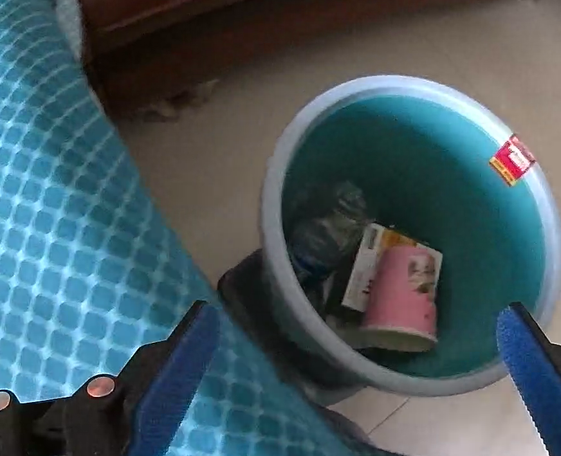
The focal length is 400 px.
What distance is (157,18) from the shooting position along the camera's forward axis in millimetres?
405

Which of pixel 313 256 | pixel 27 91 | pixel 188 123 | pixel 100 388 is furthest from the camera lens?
pixel 188 123

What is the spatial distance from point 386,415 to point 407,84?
21.62 inches

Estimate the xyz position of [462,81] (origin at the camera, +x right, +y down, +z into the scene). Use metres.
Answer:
(0.452, -0.373, 0.873)

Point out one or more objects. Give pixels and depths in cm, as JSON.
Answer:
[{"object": "pink paper cup", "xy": [406, 294], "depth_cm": 32.4}, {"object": "crushed plastic bottle", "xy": [329, 217], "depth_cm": 38.9}, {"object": "teal trash bin", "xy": [551, 230], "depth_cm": 26.1}, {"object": "small printed carton", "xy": [367, 262], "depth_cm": 38.8}]

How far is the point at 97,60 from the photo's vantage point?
1.427 feet

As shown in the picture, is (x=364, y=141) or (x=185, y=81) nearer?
(x=364, y=141)

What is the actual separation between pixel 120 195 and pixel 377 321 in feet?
0.766

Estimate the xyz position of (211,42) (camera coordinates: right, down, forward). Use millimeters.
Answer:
(-110, -269, 534)

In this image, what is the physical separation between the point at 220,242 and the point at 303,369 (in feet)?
0.938

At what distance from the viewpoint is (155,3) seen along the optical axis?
38.1 centimetres

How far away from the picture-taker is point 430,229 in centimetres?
41.1

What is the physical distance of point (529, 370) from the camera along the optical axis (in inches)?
3.20

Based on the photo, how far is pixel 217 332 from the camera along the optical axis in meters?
0.117

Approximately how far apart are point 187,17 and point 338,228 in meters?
0.319

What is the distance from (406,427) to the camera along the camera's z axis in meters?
0.600

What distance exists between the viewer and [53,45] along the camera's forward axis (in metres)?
0.196

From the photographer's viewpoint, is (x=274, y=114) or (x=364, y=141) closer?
(x=364, y=141)
